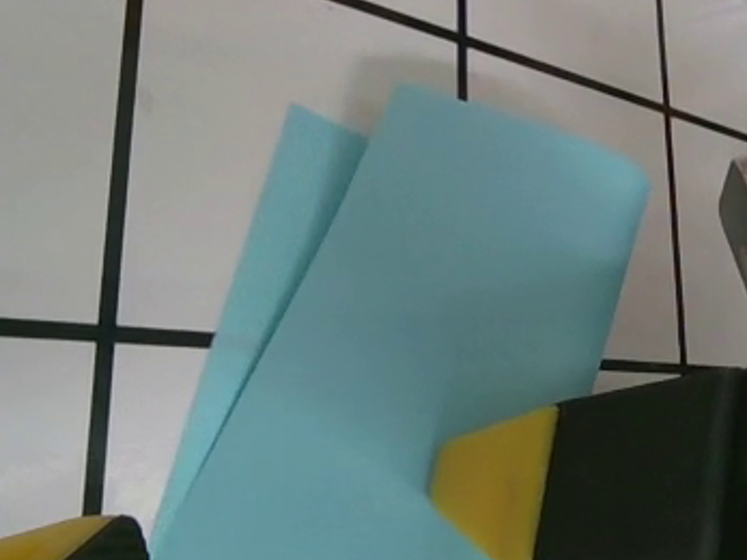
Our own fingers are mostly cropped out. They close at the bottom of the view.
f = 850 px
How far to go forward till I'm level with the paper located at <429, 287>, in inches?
5.5 inches

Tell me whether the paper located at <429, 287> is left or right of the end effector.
left

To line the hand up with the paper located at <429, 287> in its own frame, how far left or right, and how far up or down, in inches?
0.7 inches to the left, 1.7 inches down

